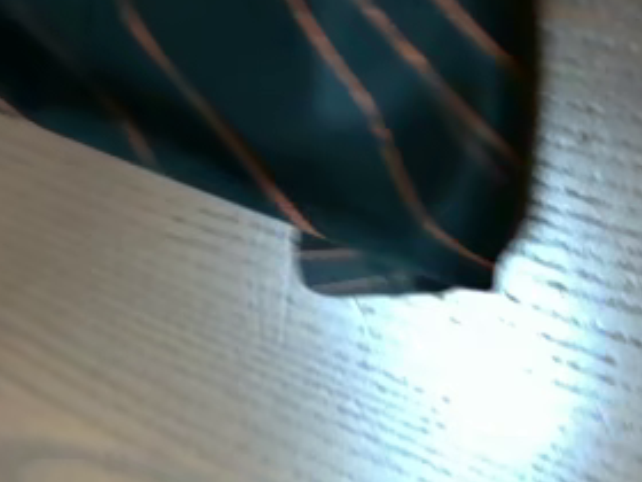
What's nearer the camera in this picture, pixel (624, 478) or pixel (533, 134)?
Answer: pixel (533, 134)
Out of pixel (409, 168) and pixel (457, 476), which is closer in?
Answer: pixel (409, 168)
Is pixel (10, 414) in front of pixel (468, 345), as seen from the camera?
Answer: No
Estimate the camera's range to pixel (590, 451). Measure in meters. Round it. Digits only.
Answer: 0.15
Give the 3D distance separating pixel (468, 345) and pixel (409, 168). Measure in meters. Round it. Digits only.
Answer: 0.04
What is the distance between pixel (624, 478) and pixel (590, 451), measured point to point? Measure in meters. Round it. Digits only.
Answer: 0.01
